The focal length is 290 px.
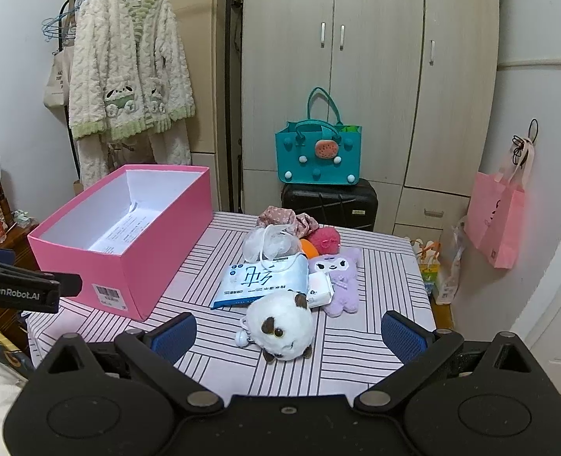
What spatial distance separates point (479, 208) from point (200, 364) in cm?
103.2

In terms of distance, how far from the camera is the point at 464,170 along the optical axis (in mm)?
1059

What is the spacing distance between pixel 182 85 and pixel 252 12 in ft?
1.352

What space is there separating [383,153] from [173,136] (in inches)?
36.09

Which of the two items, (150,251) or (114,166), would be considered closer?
(150,251)

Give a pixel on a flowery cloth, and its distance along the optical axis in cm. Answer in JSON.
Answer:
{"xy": [285, 216], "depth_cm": 45.4}

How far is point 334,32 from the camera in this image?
35.24 inches

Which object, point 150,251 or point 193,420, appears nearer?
point 193,420

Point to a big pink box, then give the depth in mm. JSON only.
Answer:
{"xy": [136, 247], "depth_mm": 306}

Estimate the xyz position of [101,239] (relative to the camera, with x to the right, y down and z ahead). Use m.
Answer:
(-0.340, 0.017, 0.478)

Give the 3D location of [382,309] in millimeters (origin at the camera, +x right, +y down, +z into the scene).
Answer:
(140, 110, 370)

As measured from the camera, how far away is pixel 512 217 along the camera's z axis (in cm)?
67.2

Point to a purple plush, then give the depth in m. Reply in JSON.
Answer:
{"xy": [340, 283], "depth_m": 0.369}

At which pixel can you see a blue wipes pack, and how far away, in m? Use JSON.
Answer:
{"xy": [262, 283], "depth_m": 0.364}

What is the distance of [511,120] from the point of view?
0.783 metres

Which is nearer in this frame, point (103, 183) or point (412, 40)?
point (103, 183)

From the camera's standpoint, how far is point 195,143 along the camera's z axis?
52.46 inches

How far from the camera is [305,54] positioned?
958mm

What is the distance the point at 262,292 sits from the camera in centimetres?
34.7

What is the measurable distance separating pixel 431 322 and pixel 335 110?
0.906 metres

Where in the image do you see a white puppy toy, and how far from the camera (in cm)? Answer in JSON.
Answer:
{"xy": [281, 325], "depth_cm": 26.6}

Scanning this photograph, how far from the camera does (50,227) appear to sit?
348mm

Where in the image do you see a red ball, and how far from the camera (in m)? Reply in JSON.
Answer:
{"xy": [324, 240], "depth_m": 0.455}
